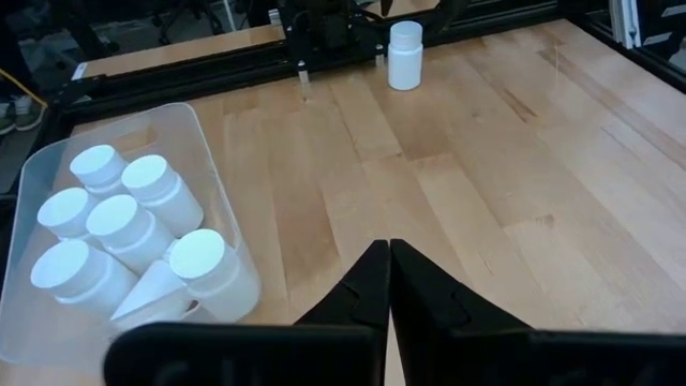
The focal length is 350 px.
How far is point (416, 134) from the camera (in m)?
0.38
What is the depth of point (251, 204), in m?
0.34
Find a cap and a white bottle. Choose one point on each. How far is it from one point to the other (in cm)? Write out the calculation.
Cap: at (68, 207), depth ≈ 25.8 cm
White bottle: at (405, 47), depth ≈ 39.3 cm
Offset across the image ≈ 32.9 cm
Depth offset = 39.3 - 25.8 = 13.5 cm
Total distance = sqrt(offset across the image^2 + depth offset^2) = sqrt(32.9^2 + 13.5^2) = 35.6 cm
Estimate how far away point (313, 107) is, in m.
0.43
